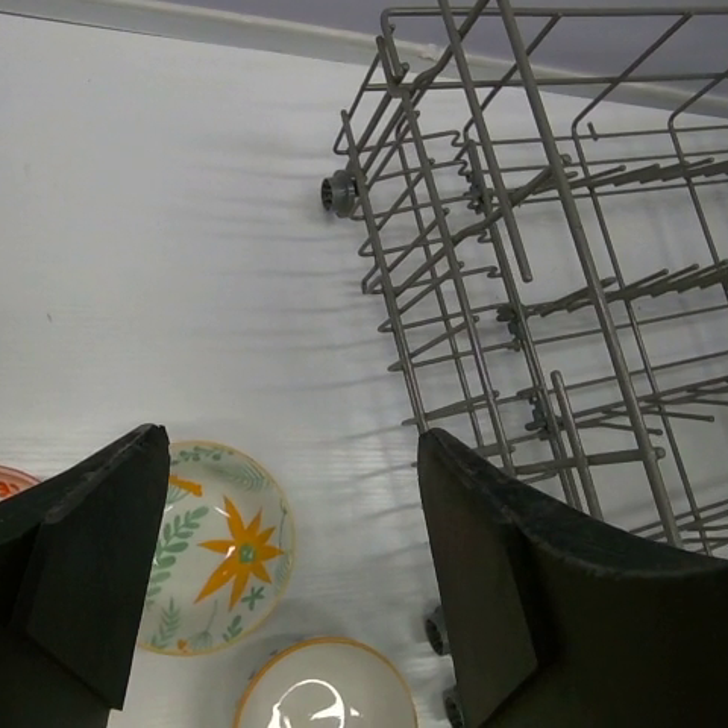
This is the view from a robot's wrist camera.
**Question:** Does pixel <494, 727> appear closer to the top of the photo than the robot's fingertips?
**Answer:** No.

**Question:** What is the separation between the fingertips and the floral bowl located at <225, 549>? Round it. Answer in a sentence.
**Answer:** The floral bowl located at <225, 549> lies roughly 27 cm from the fingertips.

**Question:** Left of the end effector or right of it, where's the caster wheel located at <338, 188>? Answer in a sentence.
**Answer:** Compared with the jaws, the caster wheel located at <338, 188> is off to the right.

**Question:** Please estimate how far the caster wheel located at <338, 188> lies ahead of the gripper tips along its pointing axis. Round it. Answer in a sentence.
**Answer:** Projected onto the approach axis, the distance from the fingertips to the caster wheel located at <338, 188> comes to 30 cm.

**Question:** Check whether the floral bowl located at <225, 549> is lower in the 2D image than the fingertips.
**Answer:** Yes.

